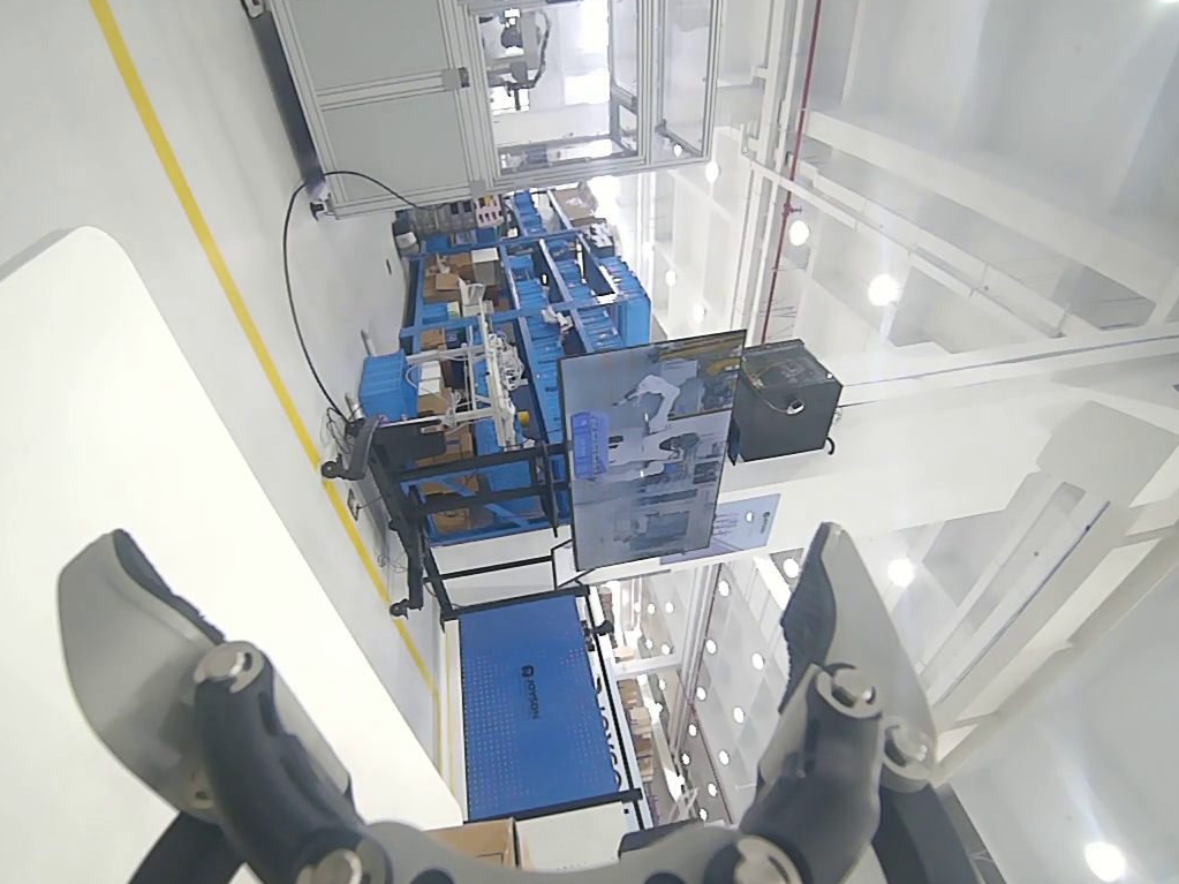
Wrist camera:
> Across, is the blue board at (530, 714) bigger than 59 centimetres? (yes/no)
Yes
> What depth would a depth sensor at the camera report for the blue board at (530, 714)? Answer in cm. Roughly is fine. Spell it out.
Three hundred sixty-seven centimetres
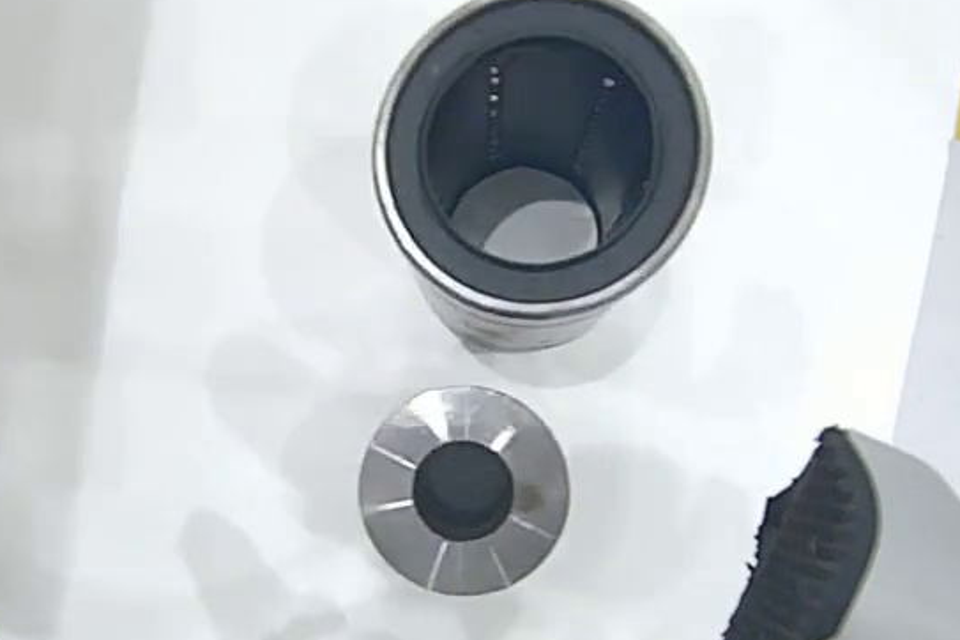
> Across, is the small slotted metal disc at (464, 480) bigger than 9 centimetres? (yes/no)
No
> What depth would a depth sensor at the camera report for the small slotted metal disc at (464, 480)? Answer in cm. Roughly is fine. Spell it out.
Fifteen centimetres
